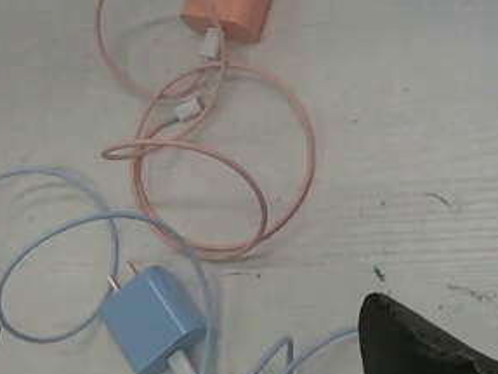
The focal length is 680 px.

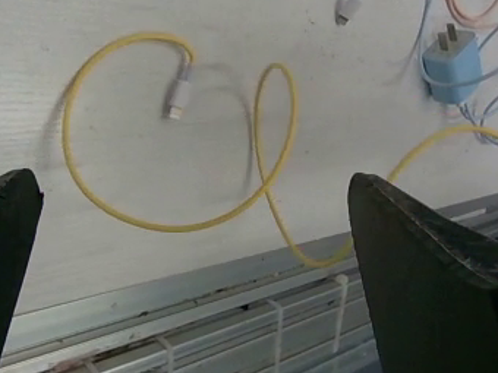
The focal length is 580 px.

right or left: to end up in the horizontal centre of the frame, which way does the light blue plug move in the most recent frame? Left
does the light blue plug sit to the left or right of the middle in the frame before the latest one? Left
